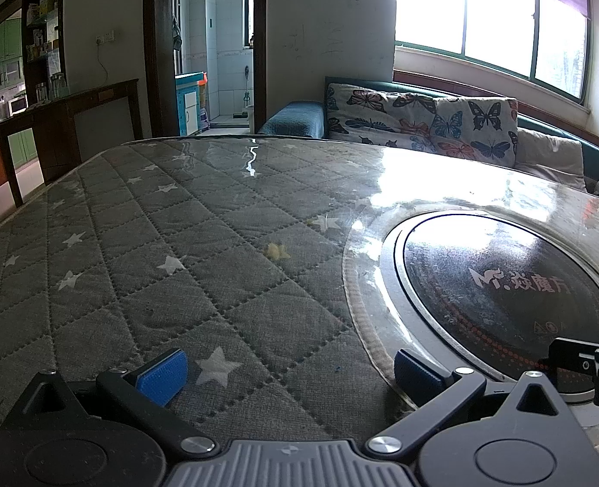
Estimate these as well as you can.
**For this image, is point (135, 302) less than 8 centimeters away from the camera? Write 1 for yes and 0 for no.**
0

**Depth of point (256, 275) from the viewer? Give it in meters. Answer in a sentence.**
From where the picture was taken, point (256, 275) is about 0.207 meters away.

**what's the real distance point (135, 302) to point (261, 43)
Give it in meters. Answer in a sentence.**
The 3D distance between point (135, 302) and point (261, 43) comes to 1.931 meters.

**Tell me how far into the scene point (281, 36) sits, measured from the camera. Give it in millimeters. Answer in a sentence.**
The estimated depth of point (281, 36) from the camera is 1623 millimeters.

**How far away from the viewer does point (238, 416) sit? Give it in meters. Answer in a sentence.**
Relative to the camera, point (238, 416) sits at a depth of 0.122 meters.

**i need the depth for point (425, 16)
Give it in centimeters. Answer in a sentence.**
Point (425, 16) lies at roughly 194.0 centimeters from the camera.

